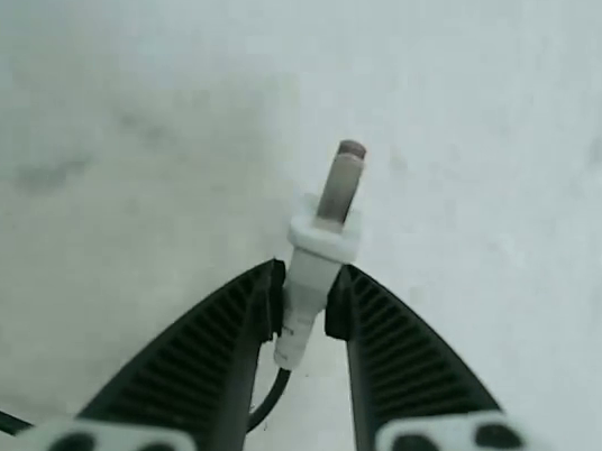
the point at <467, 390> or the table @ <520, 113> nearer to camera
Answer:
point at <467, 390>
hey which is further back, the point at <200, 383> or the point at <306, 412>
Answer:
point at <306, 412>
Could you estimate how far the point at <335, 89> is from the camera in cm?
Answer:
14.5
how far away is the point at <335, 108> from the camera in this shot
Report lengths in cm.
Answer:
14.6
